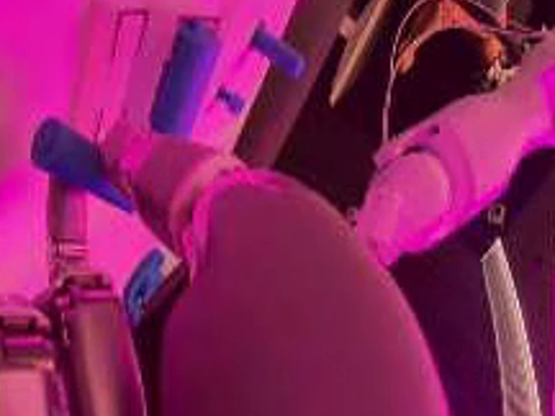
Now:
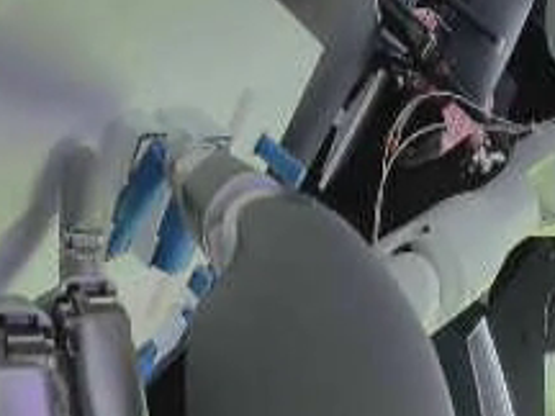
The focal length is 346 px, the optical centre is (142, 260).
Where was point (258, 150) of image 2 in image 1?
[254, 43]
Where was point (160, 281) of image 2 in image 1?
hidden
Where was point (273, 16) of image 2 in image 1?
out of view
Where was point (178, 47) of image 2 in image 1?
out of view
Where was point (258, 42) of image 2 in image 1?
out of view
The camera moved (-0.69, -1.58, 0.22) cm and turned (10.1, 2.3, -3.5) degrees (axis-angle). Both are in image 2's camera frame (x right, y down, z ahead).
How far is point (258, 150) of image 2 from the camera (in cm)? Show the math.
Match in image 1: (254, 43)
Lens distortion: too large to triangulate
Depth by eye ≈ 26.4 cm
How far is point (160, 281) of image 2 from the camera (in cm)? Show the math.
Match in image 1: hidden, so can't triangulate
Depth by eye ≈ 27.6 cm
